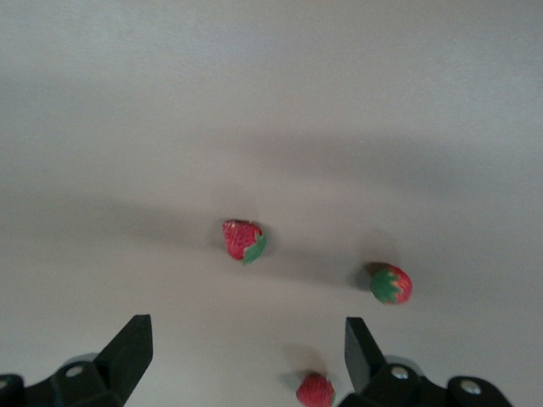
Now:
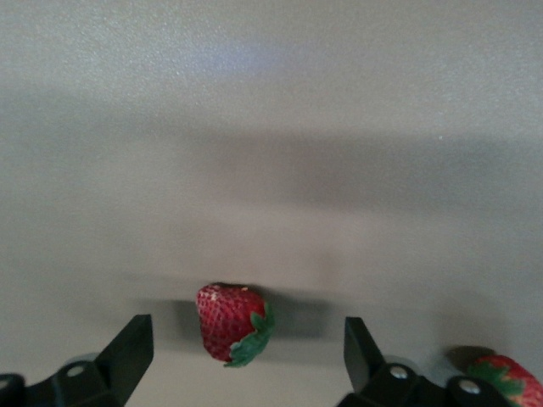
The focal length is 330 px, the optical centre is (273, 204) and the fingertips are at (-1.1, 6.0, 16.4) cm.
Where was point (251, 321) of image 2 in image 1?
[255, 238]
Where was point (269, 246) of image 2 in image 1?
[265, 198]
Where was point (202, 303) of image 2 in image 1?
[226, 229]
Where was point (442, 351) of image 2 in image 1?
[362, 265]
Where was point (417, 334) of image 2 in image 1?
[348, 254]
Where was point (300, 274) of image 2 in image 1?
[283, 217]
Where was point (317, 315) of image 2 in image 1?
[292, 241]
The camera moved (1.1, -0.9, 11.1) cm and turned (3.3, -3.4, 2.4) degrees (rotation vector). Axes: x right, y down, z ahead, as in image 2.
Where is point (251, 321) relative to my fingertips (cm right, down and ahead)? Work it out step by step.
Same point in image 1: (255, 238)
Lens distortion: small
Without the rotation = (255, 238) rotated by (-3.3, 3.4, -2.4) degrees = (276, 258)
Parallax in y = 258 - 321 = -63 px
Pixels from centre = 258 - 204 = 54 px
Depth = (focal length * move down - pixels from centre * move ahead) / parallax = (330 * (-0.9) - 54 * 11.1) / (-63) = (-297 - 599.4) / (-63) = -896.4 / (-63) = 14.2 cm
Right of the camera = (x - centre x) * depth / focal length = (251 - 273) * 14.2 / 330 = -0.9 cm
Down from the camera = (y - centre y) * depth / focal length = (321 - 204) * 14.2 / 330 = 5.0 cm
From the fingertips = (right, down, depth) - fingertips = (-0.9, 5.0, 14.2) - (-1.1, 6.0, 16.4) = (0.2, -1.0, -2.2) cm
Between the fingers? maybe
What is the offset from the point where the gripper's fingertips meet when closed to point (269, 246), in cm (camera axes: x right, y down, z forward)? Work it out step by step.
Same point in image 1: (265, 198)
Lens distortion: small
Without the rotation = (265, 198) rotated by (-3.3, 3.4, -2.4) degrees = (285, 217)
Parallax in y = 217 - 246 = -29 px
Pixels from centre = 217 - 204 = 13 px
Depth = (focal length * move down - pixels from centre * move ahead) / parallax = (330 * (-0.9) - 13 * 11.1) / (-29) = (-297 - 144.3) / (-29) = -441.3 / (-29) = 15.2 cm
Right of the camera = (x - centre x) * depth / focal length = (269 - 273) * 15.2 / 330 = -0.2 cm
Down from the camera = (y - centre y) * depth / focal length = (246 - 204) * 15.2 / 330 = 1.9 cm
From the fingertips = (right, down, depth) - fingertips = (-0.2, 1.9, 15.2) - (-1.1, 6.0, 16.4) = (0.9, -4.1, -1.2) cm
Between the fingers? no
